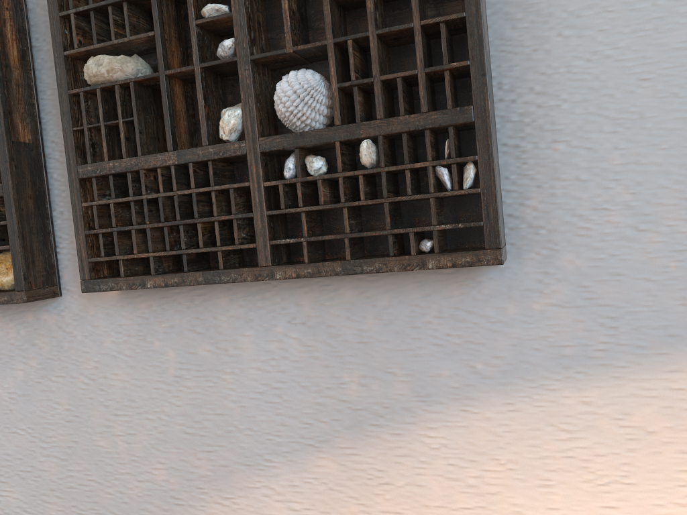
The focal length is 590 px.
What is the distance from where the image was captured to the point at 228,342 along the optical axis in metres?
0.68

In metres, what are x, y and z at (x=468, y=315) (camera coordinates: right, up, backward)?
(0.13, -0.06, -0.60)

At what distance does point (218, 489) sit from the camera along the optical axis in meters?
0.69

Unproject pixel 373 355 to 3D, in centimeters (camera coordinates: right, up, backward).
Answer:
(3, -11, -63)

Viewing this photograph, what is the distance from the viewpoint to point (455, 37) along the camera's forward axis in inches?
22.7

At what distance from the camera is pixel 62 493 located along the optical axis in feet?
2.52

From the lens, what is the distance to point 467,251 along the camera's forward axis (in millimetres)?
541

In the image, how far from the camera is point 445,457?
1.99ft

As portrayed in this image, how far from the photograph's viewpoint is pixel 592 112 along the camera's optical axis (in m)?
0.56

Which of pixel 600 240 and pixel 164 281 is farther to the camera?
pixel 164 281

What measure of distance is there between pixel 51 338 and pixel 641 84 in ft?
2.41

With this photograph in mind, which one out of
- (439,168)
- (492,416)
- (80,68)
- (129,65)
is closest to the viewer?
(439,168)

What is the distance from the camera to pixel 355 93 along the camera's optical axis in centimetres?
56

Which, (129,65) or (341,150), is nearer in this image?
(341,150)

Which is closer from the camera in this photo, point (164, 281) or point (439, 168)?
point (439, 168)

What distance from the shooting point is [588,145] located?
557 mm

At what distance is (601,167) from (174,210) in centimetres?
44

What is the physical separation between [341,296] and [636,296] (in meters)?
0.29

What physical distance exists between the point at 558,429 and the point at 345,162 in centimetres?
33

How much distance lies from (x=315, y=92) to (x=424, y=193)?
0.48 feet

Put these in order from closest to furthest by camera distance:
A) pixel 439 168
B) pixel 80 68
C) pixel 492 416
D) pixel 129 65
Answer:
pixel 439 168, pixel 492 416, pixel 129 65, pixel 80 68

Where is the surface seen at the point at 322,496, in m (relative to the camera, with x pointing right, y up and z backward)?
(-0.02, -0.27, -0.65)

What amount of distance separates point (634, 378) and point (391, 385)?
0.23 meters
